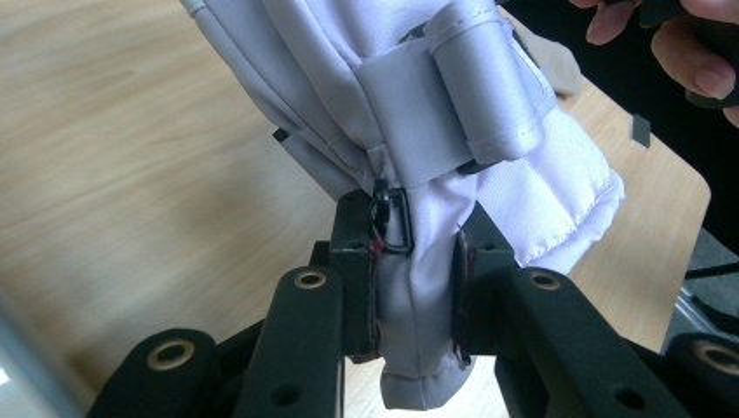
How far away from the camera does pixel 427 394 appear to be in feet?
0.31

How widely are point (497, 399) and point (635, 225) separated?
8.69 inches

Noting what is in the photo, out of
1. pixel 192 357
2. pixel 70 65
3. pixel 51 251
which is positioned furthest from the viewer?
pixel 70 65

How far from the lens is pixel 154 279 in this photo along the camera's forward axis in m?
0.20

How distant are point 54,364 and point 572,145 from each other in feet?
0.79

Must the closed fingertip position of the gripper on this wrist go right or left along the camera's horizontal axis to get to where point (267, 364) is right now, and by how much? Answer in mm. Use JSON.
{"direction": "left", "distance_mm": 24}

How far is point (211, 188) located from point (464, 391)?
199mm

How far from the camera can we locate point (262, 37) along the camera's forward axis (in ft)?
0.27

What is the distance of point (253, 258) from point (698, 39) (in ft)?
0.79

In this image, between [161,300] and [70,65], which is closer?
[161,300]

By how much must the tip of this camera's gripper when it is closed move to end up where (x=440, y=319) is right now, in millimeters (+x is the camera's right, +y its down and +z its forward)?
(7, 18, -25)

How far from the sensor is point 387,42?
8.4 cm

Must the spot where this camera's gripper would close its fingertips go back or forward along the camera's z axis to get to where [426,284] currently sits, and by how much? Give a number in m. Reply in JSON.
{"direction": "back", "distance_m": 0.029}

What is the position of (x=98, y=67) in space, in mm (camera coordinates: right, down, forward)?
(-185, -97, 255)

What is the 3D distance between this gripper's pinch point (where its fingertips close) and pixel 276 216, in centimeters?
14.7

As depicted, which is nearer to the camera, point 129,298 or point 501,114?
point 501,114

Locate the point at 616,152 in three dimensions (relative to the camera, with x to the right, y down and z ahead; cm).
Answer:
(25.1, -5.8, 38.3)

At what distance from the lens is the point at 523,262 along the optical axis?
0.11m

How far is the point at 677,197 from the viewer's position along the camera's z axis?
0.38 meters

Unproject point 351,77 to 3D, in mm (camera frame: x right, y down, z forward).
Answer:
(-4, -28, 79)

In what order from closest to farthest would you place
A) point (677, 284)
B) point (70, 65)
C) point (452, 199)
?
point (452, 199) → point (70, 65) → point (677, 284)

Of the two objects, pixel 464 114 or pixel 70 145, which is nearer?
pixel 464 114

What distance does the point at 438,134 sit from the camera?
0.08 m

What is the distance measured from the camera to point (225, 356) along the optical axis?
0.215ft

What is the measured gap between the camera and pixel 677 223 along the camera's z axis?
0.36 m

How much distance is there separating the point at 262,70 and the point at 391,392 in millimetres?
85

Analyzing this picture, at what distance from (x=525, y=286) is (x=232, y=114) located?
0.25 meters
